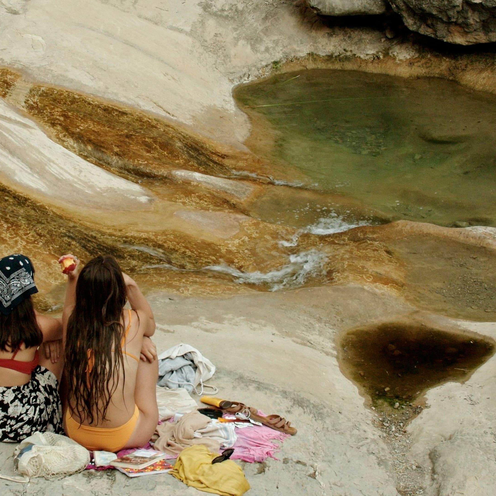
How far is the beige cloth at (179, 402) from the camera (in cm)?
529.7
